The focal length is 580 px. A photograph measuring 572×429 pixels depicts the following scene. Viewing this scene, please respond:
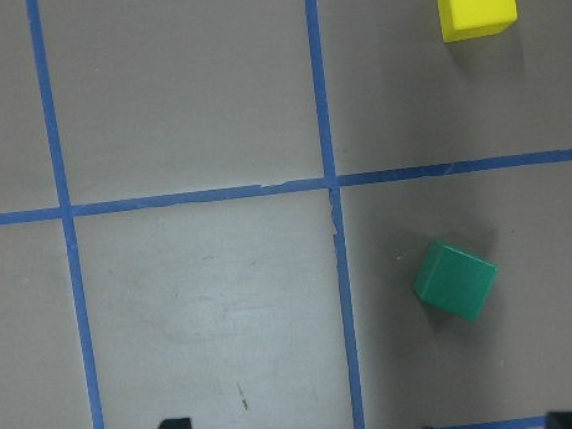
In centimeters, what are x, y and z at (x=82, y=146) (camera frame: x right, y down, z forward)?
(-18.2, -6.1, 52.8)

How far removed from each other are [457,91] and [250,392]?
0.33 meters

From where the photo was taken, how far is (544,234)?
50.2cm

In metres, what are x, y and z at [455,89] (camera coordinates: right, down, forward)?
(0.149, -0.109, 0.497)

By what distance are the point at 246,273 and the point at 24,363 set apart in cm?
22.7

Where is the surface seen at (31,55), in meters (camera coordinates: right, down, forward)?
(-0.224, -0.141, 0.524)

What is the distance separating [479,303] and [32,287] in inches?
15.73

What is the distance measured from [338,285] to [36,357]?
0.29m

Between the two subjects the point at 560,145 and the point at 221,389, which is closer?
the point at 560,145

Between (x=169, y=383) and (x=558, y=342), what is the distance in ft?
1.19

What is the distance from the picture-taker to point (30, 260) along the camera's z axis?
542 mm

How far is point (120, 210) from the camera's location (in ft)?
1.74

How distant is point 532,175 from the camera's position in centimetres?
49.8

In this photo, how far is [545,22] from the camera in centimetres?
48.6

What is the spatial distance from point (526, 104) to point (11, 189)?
1.529 feet

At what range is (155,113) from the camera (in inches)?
20.48

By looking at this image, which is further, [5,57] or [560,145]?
[5,57]

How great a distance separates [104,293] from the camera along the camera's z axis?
0.54 metres

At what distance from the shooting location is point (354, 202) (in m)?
0.51

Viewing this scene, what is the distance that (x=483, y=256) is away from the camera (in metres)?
0.51
